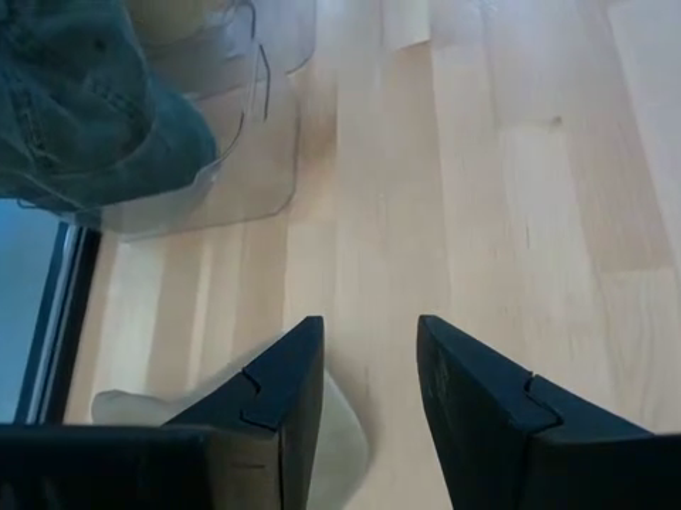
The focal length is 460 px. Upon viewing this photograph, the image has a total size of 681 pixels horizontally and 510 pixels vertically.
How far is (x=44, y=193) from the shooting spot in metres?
0.40

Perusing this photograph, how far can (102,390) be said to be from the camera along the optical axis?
433 mm

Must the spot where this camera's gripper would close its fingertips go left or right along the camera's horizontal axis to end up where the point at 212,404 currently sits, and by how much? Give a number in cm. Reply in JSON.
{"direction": "left", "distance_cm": 2.4}

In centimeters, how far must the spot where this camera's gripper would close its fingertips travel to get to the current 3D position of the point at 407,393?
23.8

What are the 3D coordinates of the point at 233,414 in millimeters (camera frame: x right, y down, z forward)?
(-15, 22, 61)

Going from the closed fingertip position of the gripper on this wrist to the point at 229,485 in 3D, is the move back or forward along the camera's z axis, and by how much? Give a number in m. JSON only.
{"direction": "back", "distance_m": 0.067}

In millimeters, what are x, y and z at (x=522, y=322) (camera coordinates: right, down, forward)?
(125, 46, 319)

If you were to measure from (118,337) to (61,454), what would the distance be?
0.47m

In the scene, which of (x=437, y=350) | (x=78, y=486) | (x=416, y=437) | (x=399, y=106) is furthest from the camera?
(x=399, y=106)

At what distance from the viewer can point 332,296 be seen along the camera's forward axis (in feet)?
1.24

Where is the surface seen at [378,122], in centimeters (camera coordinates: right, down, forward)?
(3.4, -12.2, 42.5)

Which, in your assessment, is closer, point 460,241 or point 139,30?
point 460,241

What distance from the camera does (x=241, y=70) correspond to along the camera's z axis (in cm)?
52.0

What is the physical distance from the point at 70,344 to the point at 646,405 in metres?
0.50

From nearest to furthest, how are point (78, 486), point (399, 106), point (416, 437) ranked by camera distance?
1. point (78, 486)
2. point (416, 437)
3. point (399, 106)

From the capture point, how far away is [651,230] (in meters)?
0.31

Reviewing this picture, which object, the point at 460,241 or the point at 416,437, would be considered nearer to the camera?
the point at 416,437

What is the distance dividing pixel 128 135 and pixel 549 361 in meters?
0.38

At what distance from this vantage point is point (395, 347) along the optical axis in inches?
13.58

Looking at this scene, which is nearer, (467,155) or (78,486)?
(78,486)

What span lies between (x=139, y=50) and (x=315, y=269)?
24.2 cm

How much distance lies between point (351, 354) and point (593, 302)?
17.2 cm

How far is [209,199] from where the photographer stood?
0.47 m

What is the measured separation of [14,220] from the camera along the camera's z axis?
2.11 metres

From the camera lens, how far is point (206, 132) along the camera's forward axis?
470mm

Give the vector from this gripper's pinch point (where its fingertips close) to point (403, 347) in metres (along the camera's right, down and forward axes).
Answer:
(0.041, 0.049, 0.233)

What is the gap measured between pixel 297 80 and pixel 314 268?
21.8cm
